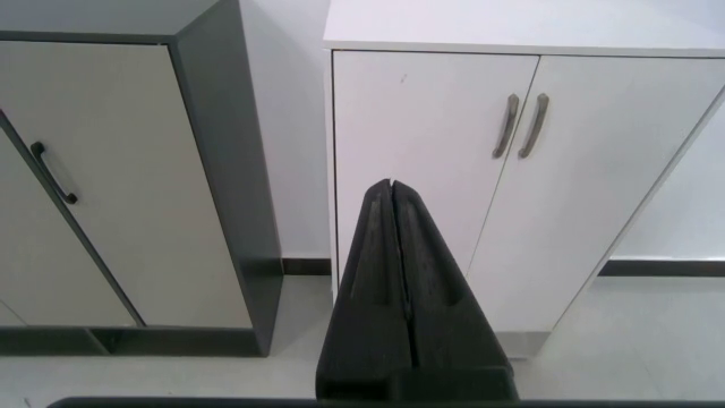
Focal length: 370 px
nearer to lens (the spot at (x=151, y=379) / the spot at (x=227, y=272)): the spot at (x=227, y=272)
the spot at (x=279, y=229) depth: 114.0 cm
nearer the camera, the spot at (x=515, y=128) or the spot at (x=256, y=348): the spot at (x=515, y=128)
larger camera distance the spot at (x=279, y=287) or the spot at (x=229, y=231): the spot at (x=279, y=287)
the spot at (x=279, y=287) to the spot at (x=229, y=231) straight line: 52.1 cm
